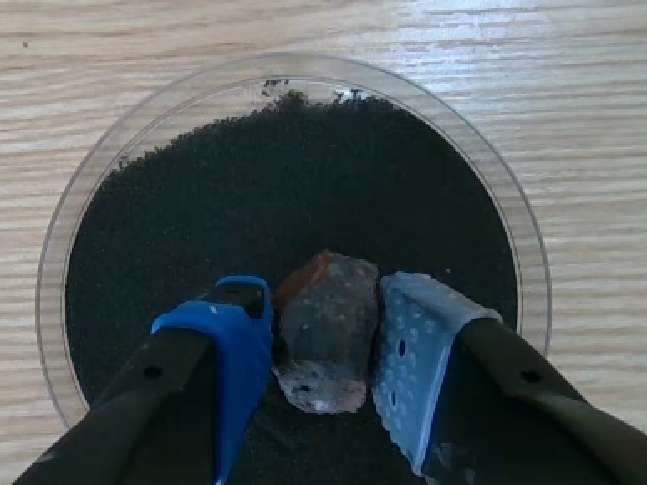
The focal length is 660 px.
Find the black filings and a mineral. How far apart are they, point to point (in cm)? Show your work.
Black filings: at (224, 209), depth ≈ 12.7 cm
Mineral: at (328, 326), depth ≈ 13.7 cm
Offset across the image ≈ 3.1 cm
Depth offset = 13.7 - 12.7 = 1.0 cm
Straight-line distance = √(offset across the image² + depth offset²) = √(3.1² + 1.0²) = 3.3 cm
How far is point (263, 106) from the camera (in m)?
0.127
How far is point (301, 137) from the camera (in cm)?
12.6
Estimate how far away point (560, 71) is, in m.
0.126
